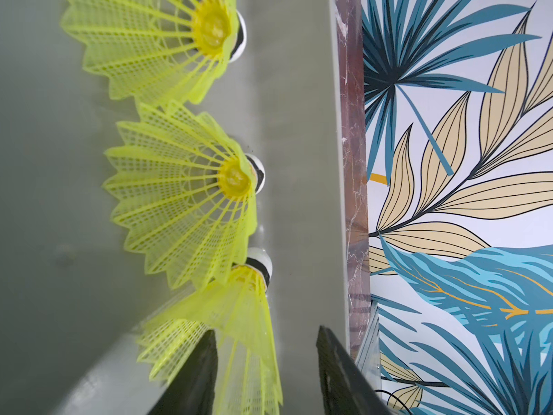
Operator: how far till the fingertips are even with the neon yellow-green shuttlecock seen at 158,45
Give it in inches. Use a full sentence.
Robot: To be level with the neon yellow-green shuttlecock seen at 158,45, the gripper must still advance 2.3 in.
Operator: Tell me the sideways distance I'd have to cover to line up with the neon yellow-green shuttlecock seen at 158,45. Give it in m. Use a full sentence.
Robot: The lateral offset of the neon yellow-green shuttlecock seen at 158,45 from the gripper fingertips is 0.048 m left.
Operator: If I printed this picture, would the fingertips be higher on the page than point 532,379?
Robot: Yes.
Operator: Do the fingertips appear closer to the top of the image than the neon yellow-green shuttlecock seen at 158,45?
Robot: No.
